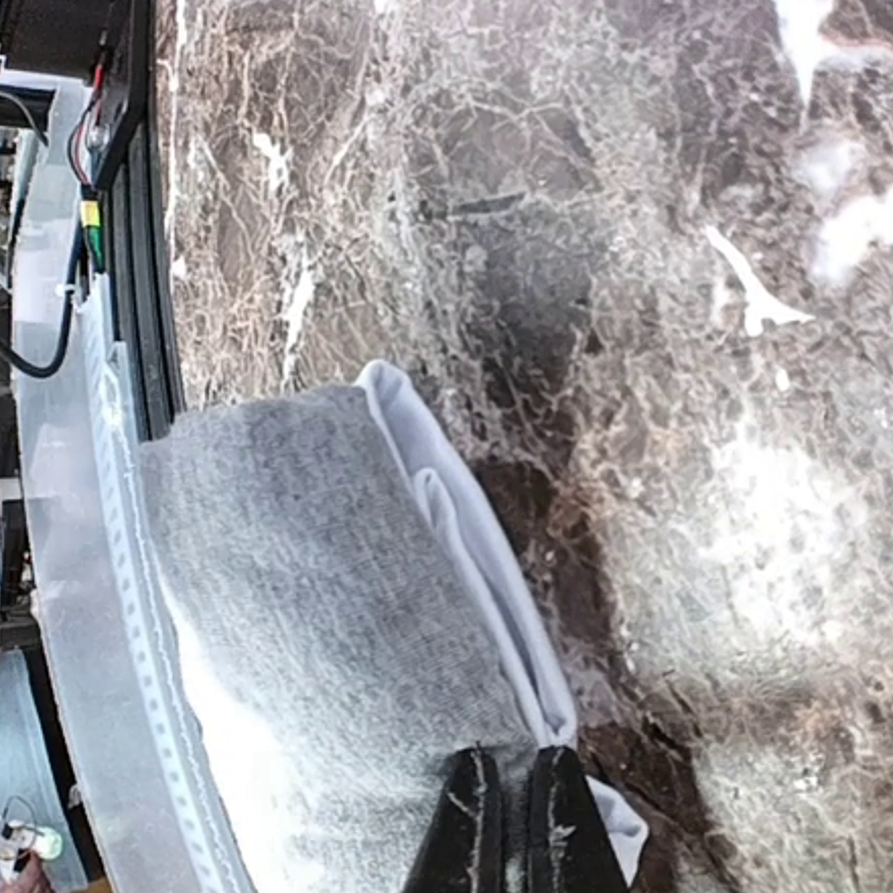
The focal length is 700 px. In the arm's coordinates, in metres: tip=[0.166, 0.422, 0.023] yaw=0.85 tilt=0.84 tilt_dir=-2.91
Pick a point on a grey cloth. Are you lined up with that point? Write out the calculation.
Grey cloth: pixel (337, 650)
Going straight down, the gripper lands at: (570, 781)
Offset right in the image ≈ -0.018 m
Offset up in the image ≈ 0.025 m
Image right, in the arm's axes = (cos(yaw), sin(yaw)) = (cos(0.85), sin(0.85)) = (0.660, 0.751)
Image up, in the arm's axes = (-sin(yaw), cos(yaw)) = (-0.751, 0.660)
Move = offset right * image right + offset up * image up = -0.018 * (0.660, 0.751) + 0.025 * (-0.751, 0.660) = (-0.031, 0.003) m
Target = tip + move = (0.166, 0.422) + (-0.031, 0.003) = (0.135, 0.425) m
Length of the move = sqrt((-0.031)^2 + 0.003^2) = 0.031 m
Lined up (within 0.02 m)? 0.031 >= 0.02, so no
